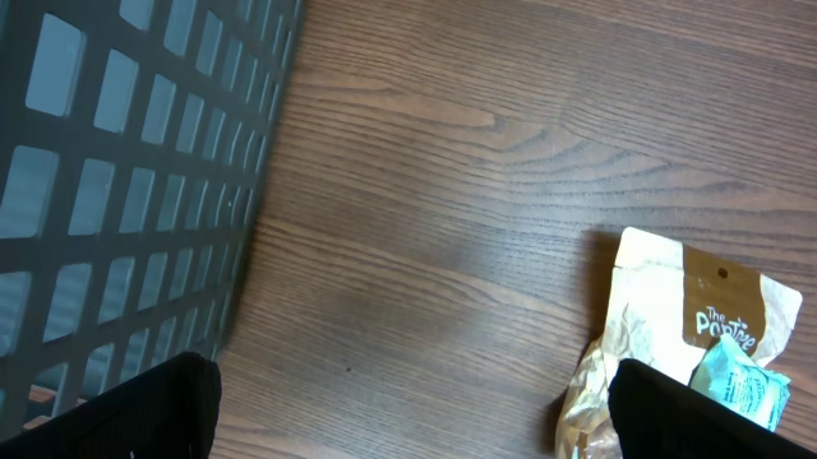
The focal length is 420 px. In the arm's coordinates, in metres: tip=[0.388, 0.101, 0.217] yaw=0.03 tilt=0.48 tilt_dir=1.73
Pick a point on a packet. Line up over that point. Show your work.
Packet: pixel (687, 297)
Spot straight below the gripper: (428, 279)
Error right in the image ≈ 0.165 m
Error up in the image ≈ -0.005 m
Image right, in the arm's axes = (cos(yaw), sin(yaw)) = (cos(0.03), sin(0.03)) = (1.000, 0.030)
Image up, in the arm's axes = (-sin(yaw), cos(yaw)) = (-0.030, 1.000)
Move = error right × image right + error up × image up = 0.165 × (1.000, 0.030) + (-0.005) × (-0.030, 1.000) = (0.165, 0.000) m
Target = tip + move = (0.388, 0.101) + (0.165, 0.000) = (0.553, 0.101) m
Length of the move = √(0.165² + 0.000²) = 0.165 m
Lined up already (within 0.02 m)? 0.165 ≥ 0.02, so no
